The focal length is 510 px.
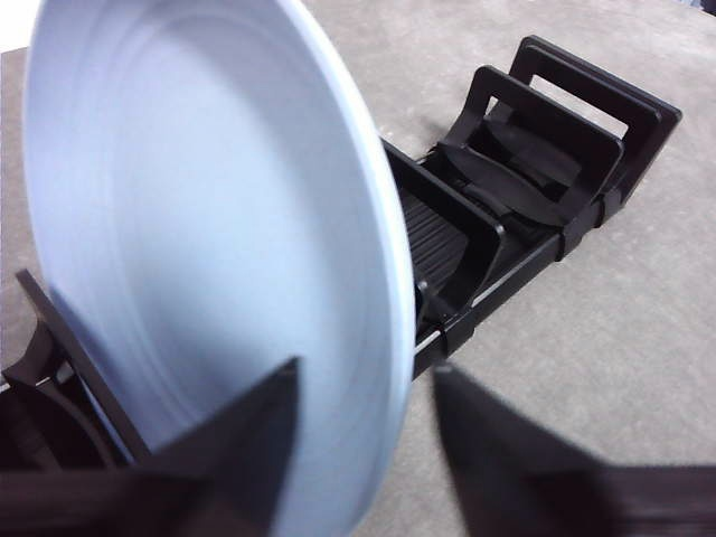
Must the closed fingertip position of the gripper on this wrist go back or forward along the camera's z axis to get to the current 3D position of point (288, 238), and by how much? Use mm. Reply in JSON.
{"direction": "forward", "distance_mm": 23}

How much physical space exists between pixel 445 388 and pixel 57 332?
0.491 feet

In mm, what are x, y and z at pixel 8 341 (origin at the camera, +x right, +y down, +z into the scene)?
(-183, 37, 260)

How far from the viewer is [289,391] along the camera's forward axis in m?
0.11

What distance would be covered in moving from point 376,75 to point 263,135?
33.9 centimetres

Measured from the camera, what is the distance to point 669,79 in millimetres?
508

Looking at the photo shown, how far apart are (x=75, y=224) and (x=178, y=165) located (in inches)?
2.54

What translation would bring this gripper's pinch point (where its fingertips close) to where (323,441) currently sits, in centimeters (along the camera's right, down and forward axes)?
(-1.2, 2.3, 1.4)

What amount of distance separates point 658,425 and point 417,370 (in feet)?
0.41

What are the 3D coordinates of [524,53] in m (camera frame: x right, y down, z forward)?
(0.112, -0.153, 0.361)

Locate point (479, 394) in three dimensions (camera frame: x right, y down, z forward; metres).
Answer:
(0.024, 0.026, 0.107)

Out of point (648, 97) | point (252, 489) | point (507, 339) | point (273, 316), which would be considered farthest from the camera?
point (648, 97)

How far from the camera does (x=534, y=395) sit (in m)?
0.27

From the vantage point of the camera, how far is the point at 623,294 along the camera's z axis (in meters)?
0.32

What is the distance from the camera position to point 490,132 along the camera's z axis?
371mm

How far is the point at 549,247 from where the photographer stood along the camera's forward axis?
0.32m

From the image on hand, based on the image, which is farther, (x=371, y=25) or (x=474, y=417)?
(x=371, y=25)

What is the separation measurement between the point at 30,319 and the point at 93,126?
0.13 meters

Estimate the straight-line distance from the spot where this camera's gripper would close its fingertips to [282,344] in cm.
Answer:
4.4

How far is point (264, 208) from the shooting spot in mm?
159

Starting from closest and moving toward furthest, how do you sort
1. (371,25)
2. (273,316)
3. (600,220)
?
1. (273,316)
2. (600,220)
3. (371,25)

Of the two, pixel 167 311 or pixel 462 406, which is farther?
pixel 167 311

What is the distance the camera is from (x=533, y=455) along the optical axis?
8.2 cm

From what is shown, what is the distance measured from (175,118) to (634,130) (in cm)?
28.5

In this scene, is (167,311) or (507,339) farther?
(507,339)

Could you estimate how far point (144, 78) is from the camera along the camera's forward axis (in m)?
0.17

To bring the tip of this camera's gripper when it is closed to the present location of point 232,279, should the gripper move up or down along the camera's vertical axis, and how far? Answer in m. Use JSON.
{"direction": "up", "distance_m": 0.023}
